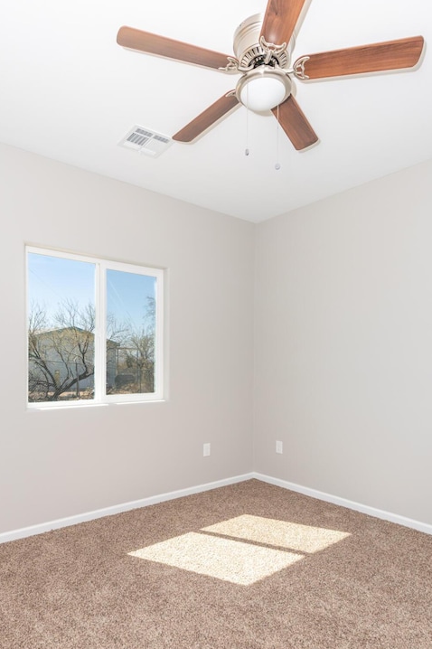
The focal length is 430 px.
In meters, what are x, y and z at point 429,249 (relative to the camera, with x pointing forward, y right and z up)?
(2.98, 1.45, 0.50)

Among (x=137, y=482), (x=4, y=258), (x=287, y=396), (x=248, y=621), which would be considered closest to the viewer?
(x=248, y=621)

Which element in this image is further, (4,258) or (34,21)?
(4,258)

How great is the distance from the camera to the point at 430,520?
2.83 m

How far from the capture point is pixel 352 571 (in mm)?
2281

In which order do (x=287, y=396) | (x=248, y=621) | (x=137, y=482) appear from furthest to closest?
1. (x=287, y=396)
2. (x=137, y=482)
3. (x=248, y=621)

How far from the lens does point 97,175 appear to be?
10.5 feet

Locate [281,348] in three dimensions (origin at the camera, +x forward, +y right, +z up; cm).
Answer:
(393, 60, -23)

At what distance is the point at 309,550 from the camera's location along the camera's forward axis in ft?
8.31

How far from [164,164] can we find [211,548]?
2549 millimetres

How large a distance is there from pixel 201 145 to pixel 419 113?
1.26 meters

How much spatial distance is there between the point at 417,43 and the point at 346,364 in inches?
90.8

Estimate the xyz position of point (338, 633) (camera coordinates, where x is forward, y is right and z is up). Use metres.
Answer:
(1.76, 0.52, -1.33)

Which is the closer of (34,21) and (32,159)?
(34,21)

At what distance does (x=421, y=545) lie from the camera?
2631 mm

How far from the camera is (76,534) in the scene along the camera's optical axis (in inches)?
107

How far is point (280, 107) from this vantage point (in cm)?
194

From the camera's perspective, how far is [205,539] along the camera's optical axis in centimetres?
268

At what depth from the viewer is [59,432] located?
288 cm

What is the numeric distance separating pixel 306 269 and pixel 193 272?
98cm

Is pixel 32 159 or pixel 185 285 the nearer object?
pixel 32 159

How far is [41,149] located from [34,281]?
85cm

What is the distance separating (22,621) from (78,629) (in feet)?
0.88
